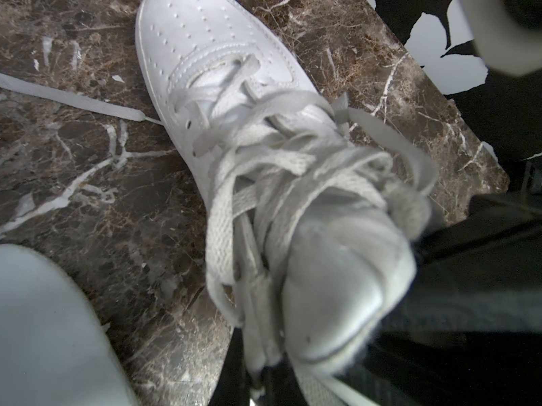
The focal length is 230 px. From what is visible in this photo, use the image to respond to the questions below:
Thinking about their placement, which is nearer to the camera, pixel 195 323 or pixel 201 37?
pixel 201 37

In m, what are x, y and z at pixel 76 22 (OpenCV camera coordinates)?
(-0.149, -0.130, 0.158)

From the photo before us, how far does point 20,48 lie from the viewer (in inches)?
5.46

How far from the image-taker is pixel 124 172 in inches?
5.93

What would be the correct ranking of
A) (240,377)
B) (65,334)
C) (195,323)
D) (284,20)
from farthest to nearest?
(284,20) → (195,323) → (65,334) → (240,377)

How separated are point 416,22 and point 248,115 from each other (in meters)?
0.443

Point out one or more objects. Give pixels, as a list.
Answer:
- tongue (336, 280)

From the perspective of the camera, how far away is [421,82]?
0.344m

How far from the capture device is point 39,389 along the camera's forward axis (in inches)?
4.01

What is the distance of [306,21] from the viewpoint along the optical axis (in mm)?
272

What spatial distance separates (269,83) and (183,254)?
0.380ft

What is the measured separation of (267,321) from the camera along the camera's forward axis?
7.3 cm

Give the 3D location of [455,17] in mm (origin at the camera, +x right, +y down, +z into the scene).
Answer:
(272, -259, 356)

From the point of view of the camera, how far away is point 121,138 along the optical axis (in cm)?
15.4

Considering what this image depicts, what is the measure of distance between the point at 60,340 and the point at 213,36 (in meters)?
0.171

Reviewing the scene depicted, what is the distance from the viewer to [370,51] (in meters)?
0.311

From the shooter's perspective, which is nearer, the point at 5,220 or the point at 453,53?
the point at 5,220

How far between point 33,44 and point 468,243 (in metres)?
0.261
